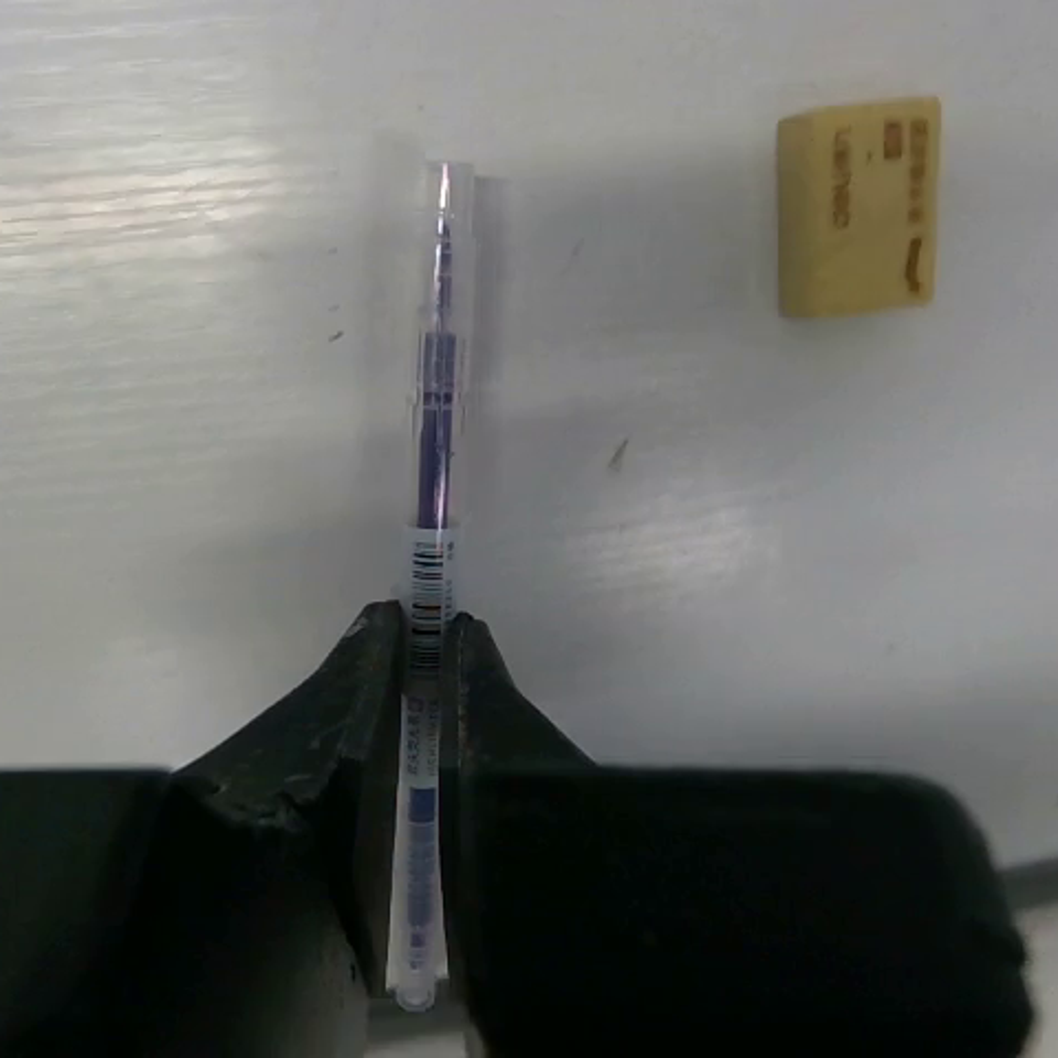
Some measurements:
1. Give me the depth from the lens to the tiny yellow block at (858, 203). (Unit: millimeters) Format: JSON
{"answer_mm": 135}
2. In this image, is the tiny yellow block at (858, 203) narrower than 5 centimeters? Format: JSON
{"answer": true}
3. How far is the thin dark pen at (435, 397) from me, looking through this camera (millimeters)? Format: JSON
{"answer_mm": 140}
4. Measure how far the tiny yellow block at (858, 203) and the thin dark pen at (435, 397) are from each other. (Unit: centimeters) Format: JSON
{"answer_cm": 7.3}
